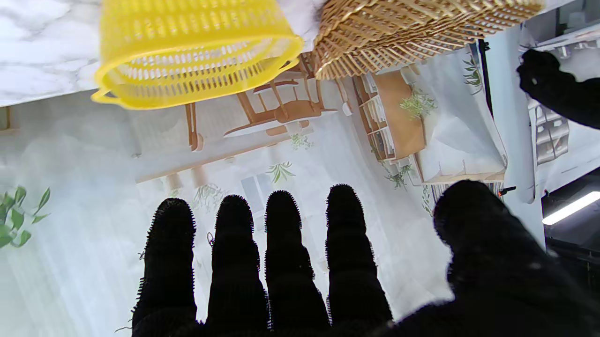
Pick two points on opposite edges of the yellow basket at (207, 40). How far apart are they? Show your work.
True size ≈ 15.6 cm
Edge pixels: (101, 54), (298, 54)
Apparent size = 298 − 101 = 197 px
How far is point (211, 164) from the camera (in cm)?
65.8
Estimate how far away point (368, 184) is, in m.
0.895
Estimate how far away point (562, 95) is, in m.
0.237
